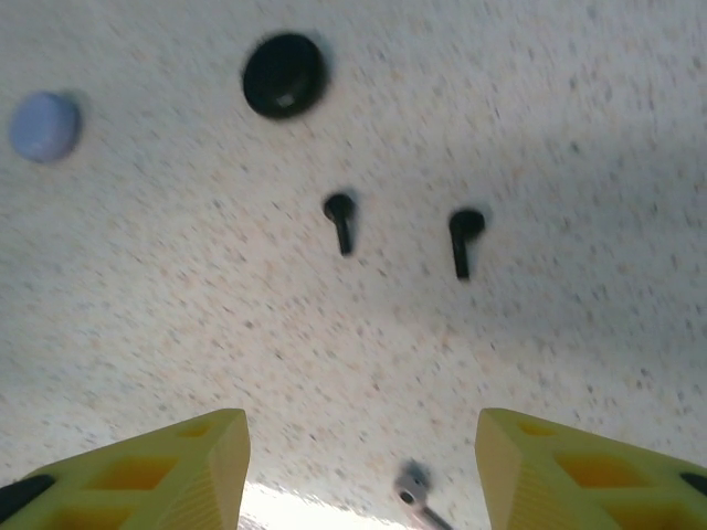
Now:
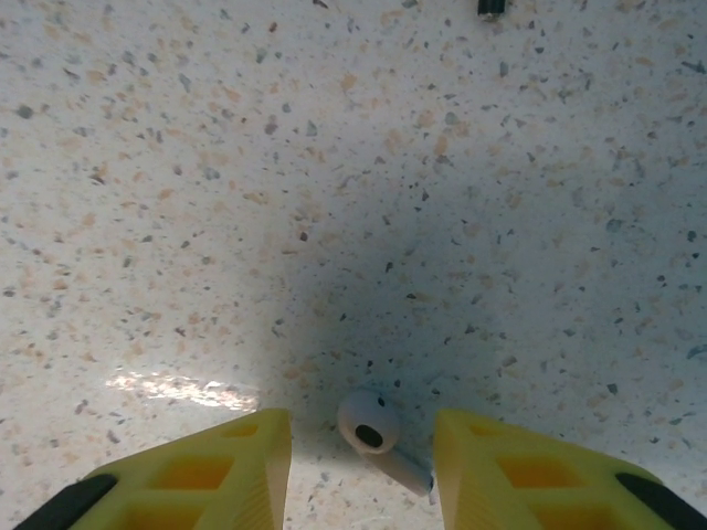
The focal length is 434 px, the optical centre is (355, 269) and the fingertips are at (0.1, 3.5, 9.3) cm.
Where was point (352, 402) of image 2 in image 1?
[400, 480]
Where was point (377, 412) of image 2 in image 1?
[412, 485]
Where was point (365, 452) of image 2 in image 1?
[406, 509]
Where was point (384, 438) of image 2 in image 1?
[415, 500]
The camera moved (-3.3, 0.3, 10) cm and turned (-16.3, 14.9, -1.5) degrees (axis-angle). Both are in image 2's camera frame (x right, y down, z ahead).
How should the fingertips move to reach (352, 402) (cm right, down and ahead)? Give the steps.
Same point in image 1: (400, 480)
Lens distortion: small
With the camera's turn undone = (400, 480) rotated by (16.3, -14.9, 1.5) degrees = (283, 343)
Disparity in x = 283 - 352 = -69 px
Pixels from centre = 283 - 355 = -72 px
Depth = (focal length · move right - pixels from centre · move ahead) / disparity = (434 · (-3.3) - (-72) · 10) / (-69) = (-1432.2 - (-720)) / (-69) = -712.2 / (-69) = 10.3 cm
Right of the camera = (x - centre x) · depth / focal length = (352 - 355) · 10.3 / 434 = -0.1 cm
Down from the camera = (y - centre y) · depth / focal length = (402 - 269) · 10.3 / 434 = 3.2 cm
Offset = (right, down, depth) - fingertips = (-0.1, 3.2, 10.3) - (0.1, 3.5, 9.3) = (-0.2, -0.3, 1.0) cm
Would the fingertips close on that exact spot? maybe
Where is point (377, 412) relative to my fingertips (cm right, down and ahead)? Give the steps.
Same point in image 1: (412, 485)
Lens distortion: small
With the camera's turn undone = (412, 485) rotated by (16.3, -14.9, 1.5) degrees = (294, 346)
Disparity in x = 294 - 377 = -83 px
Pixels from centre = 294 - 355 = -61 px
Depth = (focal length · move right - pixels from centre · move ahead) / disparity = (434 · (-3.3) - (-61) · 10) / (-83) = (-1432.2 - (-610)) / (-83) = -822.2 / (-83) = 9.9 cm
Right of the camera = (x - centre x) · depth / focal length = (377 - 355) · 9.9 / 434 = 0.5 cm
Down from the camera = (y - centre y) · depth / focal length = (412 - 269) · 9.9 / 434 = 3.3 cm
Offset = (right, down, depth) - fingertips = (0.5, 3.3, 9.9) - (0.1, 3.5, 9.3) = (0.4, -0.2, 0.6) cm
Would the fingertips close on that exact spot? maybe
